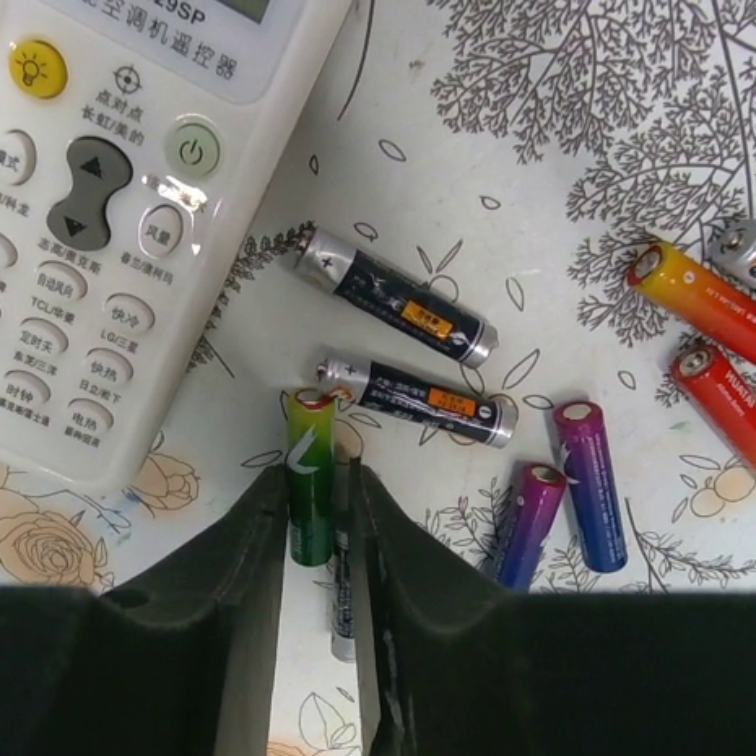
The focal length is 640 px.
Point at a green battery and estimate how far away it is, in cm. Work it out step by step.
Location: (312, 410)
Edge pixels: (286, 477), (333, 478)
Size in the image = √((333 − 286)² + (478 − 477)²) = 47 px
True size ≈ 1.0 cm
Depth = focal length × true size ÷ size in the image = 640 × 1.0 ÷ 47 = 13.6 cm
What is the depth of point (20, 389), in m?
0.116
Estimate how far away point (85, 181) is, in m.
0.100
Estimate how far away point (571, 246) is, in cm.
12.6
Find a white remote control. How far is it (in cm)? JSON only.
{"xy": [121, 129], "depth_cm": 9.7}
